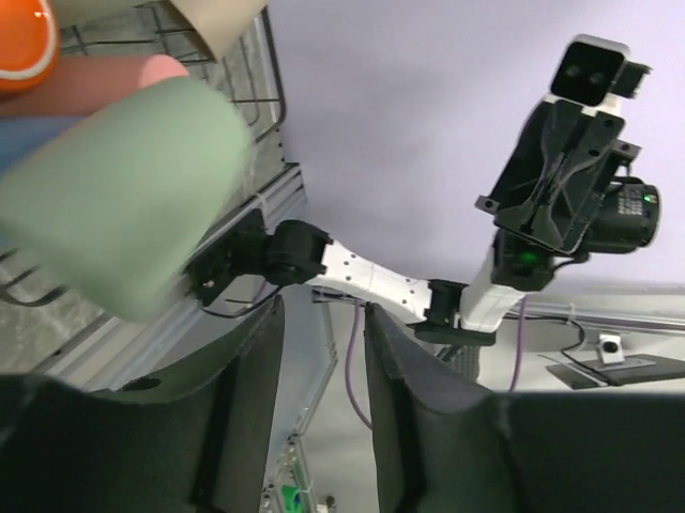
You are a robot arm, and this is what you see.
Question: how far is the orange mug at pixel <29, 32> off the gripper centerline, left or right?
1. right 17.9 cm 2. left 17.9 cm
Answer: 2.

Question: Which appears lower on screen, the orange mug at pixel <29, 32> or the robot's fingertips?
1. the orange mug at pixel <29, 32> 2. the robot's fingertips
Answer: 2.

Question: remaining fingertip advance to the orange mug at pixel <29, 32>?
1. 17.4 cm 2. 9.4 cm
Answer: 1.

